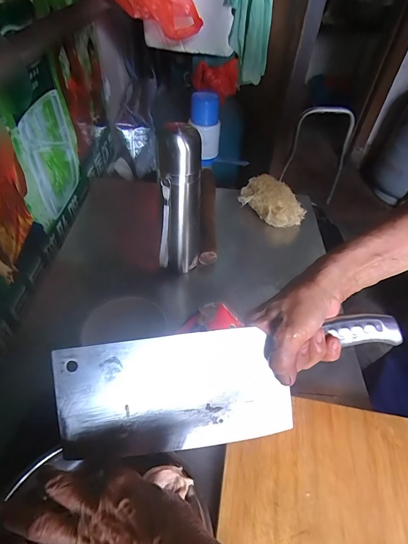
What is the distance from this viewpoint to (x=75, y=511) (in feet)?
0.760

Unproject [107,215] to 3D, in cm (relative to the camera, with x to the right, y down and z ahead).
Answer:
(-20.2, -11.7, 65.6)

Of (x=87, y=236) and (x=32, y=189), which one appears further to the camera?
(x=87, y=236)

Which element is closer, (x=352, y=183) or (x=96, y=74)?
(x=96, y=74)

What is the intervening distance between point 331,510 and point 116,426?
240mm

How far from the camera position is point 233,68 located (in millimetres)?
892

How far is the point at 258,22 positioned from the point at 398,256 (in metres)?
0.574

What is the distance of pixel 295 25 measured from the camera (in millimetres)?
801

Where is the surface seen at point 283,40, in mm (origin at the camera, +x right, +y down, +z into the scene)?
(223, -648, 883)

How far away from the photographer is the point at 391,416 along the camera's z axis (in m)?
0.394

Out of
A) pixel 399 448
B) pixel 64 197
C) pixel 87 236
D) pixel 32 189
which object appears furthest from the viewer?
pixel 64 197

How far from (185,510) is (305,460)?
7.63 inches

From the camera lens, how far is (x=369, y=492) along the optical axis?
339 millimetres

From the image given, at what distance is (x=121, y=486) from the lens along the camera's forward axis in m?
0.234

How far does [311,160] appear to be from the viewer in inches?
73.58

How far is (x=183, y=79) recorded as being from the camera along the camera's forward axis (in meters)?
1.129

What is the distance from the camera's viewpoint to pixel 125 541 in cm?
20.7

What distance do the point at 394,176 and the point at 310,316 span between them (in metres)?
1.647

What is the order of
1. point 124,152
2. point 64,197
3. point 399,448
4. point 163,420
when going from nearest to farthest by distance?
1. point 163,420
2. point 399,448
3. point 64,197
4. point 124,152

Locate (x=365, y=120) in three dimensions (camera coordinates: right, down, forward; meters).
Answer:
(0.916, -0.860, 1.792)

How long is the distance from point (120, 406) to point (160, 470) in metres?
0.081

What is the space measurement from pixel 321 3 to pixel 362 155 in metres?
1.289

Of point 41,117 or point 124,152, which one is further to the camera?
point 124,152
